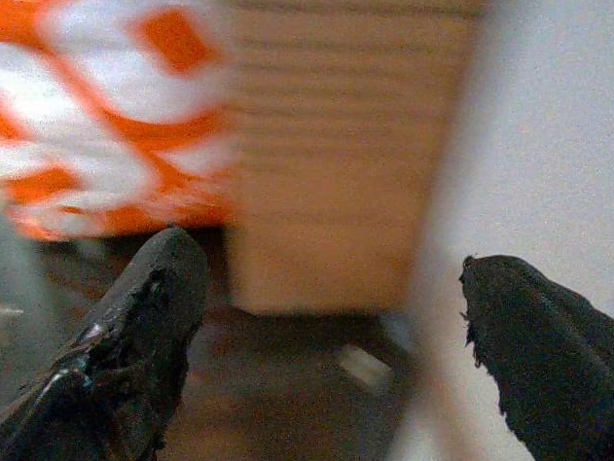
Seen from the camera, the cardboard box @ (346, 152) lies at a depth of 0.270 m.
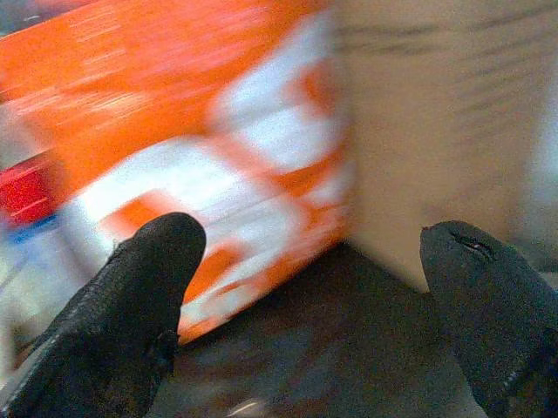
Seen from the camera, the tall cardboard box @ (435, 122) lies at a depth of 0.309 m.
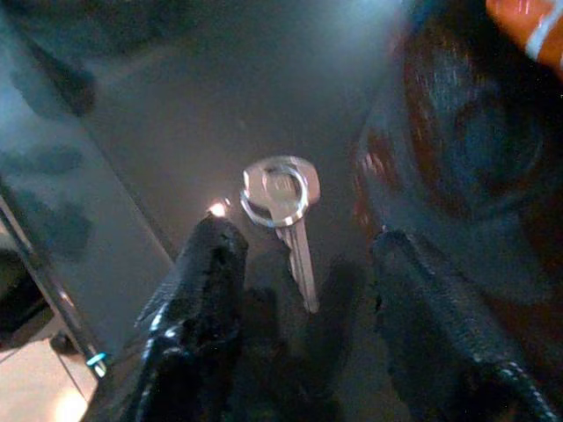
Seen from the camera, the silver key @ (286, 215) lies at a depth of 0.124 m.
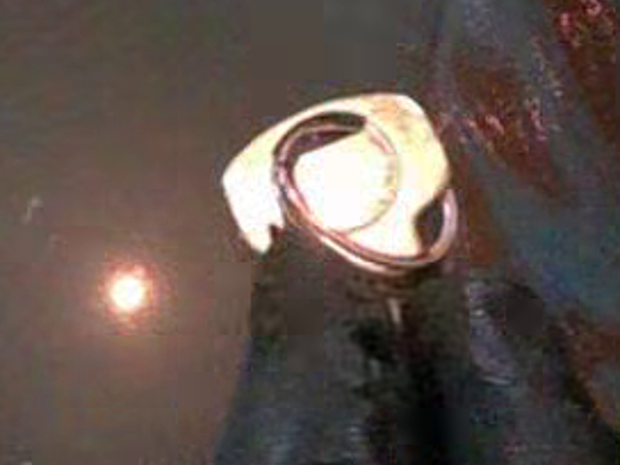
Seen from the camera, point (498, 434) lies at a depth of 0.067 m.
